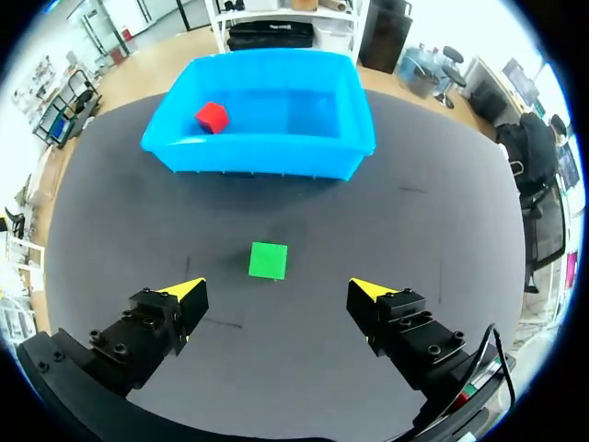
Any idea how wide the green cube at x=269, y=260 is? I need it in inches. ~1.2 in
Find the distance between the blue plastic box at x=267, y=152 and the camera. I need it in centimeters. ~16.9 cm
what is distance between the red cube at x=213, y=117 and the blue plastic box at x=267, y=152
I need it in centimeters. ~10.3 cm
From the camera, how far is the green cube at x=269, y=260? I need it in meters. ~0.162 m
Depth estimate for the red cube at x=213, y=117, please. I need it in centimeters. ~20.6 cm
